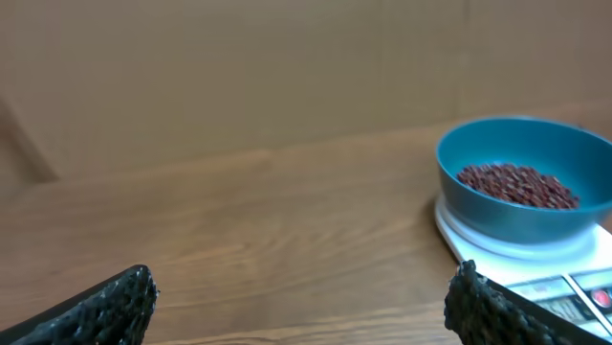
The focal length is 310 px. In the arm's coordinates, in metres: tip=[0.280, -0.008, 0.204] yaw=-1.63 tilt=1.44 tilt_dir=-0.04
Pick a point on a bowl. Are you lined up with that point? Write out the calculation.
Bowl: at (525, 188)
Where the gripper would land if lowered vertically: below the picture
Offset right in the picture ≈ 0.215 m
Offset up in the picture ≈ 0.203 m
Picture right, in the arm's axes = (cos(yaw), sin(yaw)) = (cos(-1.63), sin(-1.63)) = (-0.059, -0.998)
Picture up, in the arm's axes = (-sin(yaw), cos(yaw)) = (0.998, -0.059)
Move = offset right · picture right + offset up · picture up = 0.215 · (-0.059, -0.998) + 0.203 · (0.998, -0.059) = (0.190, -0.227) m
Goal = tip + move = (0.280, -0.008) + (0.190, -0.227) = (0.470, -0.235) m
Length of the move = √(0.190² + (-0.227)²) = 0.296 m
Lined up (within 0.02 m)? 0.296 ≥ 0.02, so no
